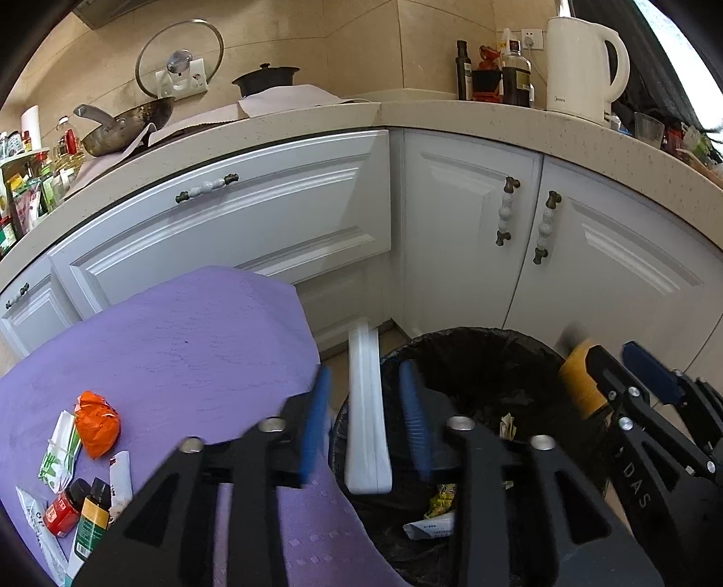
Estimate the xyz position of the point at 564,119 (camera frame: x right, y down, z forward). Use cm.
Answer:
(24.7, -22.8, 21.9)

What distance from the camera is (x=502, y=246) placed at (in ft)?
1.443

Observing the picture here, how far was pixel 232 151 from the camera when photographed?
16.64 inches

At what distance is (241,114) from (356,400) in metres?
0.605

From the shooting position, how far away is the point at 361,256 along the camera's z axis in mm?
685

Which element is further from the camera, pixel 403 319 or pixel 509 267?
pixel 403 319

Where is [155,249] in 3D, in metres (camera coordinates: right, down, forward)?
(-0.395, -0.103, 0.406)

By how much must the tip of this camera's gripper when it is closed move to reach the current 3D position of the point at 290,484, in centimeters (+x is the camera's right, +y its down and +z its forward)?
(-2.0, 1.4, -6.9)

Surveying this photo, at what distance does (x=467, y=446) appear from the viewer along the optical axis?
0.066 metres

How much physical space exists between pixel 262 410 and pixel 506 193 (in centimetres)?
41.7

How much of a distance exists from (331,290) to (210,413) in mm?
617

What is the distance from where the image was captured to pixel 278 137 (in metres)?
0.453

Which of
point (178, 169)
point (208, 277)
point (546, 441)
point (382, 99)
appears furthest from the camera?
point (382, 99)

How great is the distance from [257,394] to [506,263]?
17.67 inches

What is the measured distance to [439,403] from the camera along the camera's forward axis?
0.290 ft

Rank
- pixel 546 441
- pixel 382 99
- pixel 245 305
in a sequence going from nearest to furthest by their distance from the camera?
pixel 546 441
pixel 245 305
pixel 382 99

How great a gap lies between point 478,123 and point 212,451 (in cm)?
48.4

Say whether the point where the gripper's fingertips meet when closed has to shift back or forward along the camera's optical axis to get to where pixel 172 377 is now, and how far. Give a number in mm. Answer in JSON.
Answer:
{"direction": "forward", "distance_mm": 45}

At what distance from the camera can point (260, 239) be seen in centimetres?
52.3

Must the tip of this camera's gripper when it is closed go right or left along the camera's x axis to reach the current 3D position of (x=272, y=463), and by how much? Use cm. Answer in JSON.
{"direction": "left", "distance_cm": 2.4}

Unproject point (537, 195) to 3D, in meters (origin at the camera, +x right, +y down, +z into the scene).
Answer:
(0.259, -0.163, 0.336)

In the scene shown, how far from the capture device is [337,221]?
59.4 cm

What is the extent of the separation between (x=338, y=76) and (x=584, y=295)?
1.071 m

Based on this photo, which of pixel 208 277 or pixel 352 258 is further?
pixel 352 258

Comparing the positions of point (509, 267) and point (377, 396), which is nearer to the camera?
point (377, 396)

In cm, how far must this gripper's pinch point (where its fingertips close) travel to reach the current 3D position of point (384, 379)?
16.0

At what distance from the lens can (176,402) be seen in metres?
0.157
